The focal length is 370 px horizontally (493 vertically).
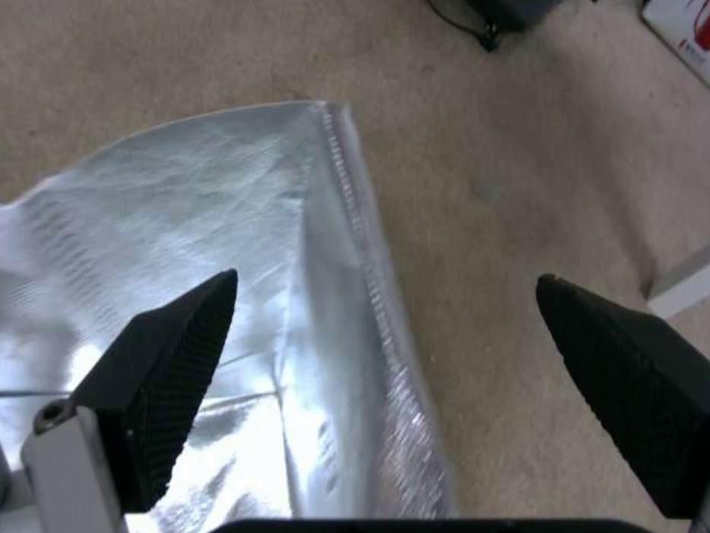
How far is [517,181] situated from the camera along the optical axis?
60.2 centimetres

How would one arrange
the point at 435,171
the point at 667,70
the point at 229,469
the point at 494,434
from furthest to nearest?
the point at 667,70 > the point at 435,171 > the point at 494,434 > the point at 229,469

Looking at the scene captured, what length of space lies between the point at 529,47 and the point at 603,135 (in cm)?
20.5

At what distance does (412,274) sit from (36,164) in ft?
1.473

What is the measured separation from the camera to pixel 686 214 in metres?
0.671

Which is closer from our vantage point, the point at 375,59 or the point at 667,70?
the point at 375,59

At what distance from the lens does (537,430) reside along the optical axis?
42.3 centimetres

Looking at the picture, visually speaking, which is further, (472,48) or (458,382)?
(472,48)

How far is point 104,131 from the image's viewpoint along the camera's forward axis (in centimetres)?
45.4

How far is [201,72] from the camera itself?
0.536 meters

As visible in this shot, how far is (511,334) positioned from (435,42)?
1.492 feet

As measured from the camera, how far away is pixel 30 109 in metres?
0.443

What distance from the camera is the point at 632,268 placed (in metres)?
0.578

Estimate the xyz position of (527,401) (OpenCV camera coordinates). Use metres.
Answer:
(0.205, 0.120, 0.436)

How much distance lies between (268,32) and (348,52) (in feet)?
0.446

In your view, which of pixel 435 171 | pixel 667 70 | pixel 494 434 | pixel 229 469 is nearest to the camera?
pixel 229 469

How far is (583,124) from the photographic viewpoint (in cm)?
71.1

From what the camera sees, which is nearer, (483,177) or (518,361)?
(518,361)

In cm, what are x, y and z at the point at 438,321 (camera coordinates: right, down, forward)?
(10.2, 5.0, 45.4)

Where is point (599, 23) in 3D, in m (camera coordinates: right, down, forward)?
(0.594, -0.442, 0.890)

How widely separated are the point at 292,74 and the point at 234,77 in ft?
0.293

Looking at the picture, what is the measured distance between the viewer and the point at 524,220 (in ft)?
1.860

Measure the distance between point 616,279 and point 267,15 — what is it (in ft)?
2.124
